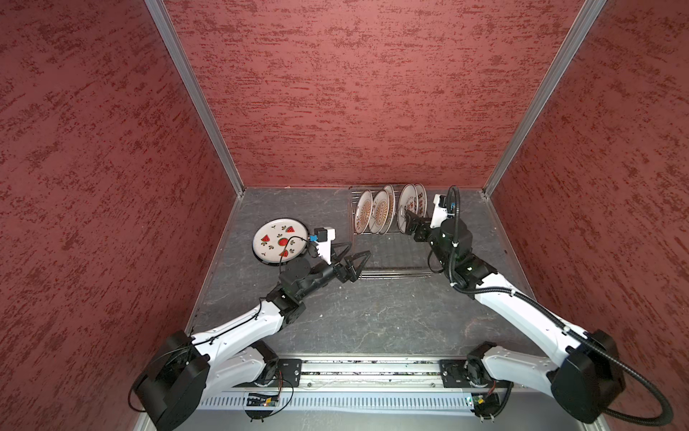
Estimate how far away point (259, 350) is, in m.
0.66
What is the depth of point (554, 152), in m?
0.89
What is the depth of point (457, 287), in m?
0.57
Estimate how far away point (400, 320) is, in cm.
85.8
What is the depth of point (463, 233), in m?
0.57
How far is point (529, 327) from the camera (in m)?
0.48
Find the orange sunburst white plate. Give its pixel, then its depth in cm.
(362, 214), 109.0 cm
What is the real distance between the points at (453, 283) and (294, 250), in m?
0.61
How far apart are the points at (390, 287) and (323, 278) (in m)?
0.36
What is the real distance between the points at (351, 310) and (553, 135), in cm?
91.4
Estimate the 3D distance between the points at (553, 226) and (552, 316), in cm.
54.5
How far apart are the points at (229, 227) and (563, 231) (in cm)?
127.1
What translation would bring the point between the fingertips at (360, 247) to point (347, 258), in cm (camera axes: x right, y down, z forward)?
-3.3, 1.5, -9.4
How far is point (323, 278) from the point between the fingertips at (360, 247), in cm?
13.9
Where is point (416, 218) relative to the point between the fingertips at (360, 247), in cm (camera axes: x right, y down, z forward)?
15.2, -8.3, -3.5
